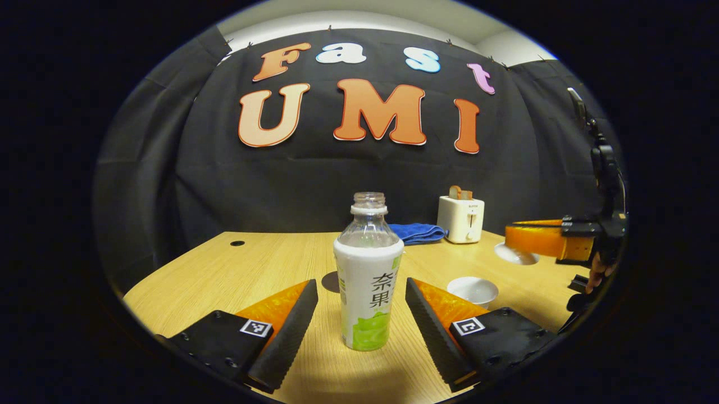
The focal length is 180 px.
Please verify whether the lens is less than 24 cm from the point at (361, 294).
1) No 2) Yes
Answer:
2)
Estimate depth: the toaster at (460, 219).
1) 52.2 cm 2) 37.1 cm
Answer:
1)
Give me the depth of the bench at (269, 264).
1) 18.1 cm 2) 39.7 cm
Answer:
2)
